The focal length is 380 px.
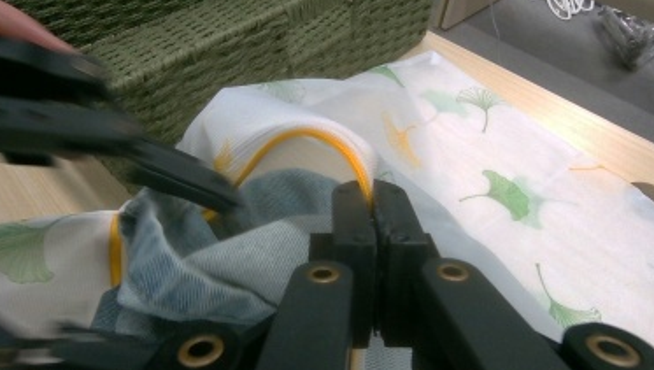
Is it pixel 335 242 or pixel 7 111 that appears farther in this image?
pixel 7 111

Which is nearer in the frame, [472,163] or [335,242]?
[335,242]

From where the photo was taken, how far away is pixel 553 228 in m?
0.306

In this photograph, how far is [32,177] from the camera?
0.317 m

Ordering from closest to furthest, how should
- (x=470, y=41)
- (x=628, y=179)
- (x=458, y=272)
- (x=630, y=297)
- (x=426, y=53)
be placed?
(x=458, y=272)
(x=630, y=297)
(x=628, y=179)
(x=426, y=53)
(x=470, y=41)

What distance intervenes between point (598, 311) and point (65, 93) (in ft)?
1.096

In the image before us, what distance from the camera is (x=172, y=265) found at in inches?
3.75

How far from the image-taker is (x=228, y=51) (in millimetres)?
259

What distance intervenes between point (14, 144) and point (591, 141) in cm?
44.0

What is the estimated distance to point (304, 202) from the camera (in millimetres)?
157

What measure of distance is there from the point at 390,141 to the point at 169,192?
0.867 feet

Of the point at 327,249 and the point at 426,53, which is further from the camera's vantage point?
the point at 426,53

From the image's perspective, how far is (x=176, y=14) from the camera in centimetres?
47.7

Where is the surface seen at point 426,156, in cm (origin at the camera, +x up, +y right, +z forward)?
(2.6, 9.2, 34.9)

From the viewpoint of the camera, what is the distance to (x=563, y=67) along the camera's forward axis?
161.8cm

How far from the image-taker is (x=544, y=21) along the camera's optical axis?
1.837m

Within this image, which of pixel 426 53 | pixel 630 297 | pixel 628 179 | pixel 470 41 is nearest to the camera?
pixel 630 297

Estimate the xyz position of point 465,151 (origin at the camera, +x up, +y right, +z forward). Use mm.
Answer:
(31, 130, 355)

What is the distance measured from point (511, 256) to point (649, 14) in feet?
4.552

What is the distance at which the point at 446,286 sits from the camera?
0.066 meters

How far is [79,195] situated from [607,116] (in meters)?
1.724

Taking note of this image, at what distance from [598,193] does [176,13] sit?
50.7cm

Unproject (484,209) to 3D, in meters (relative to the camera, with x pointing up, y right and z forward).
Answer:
(-0.021, 0.132, 0.316)
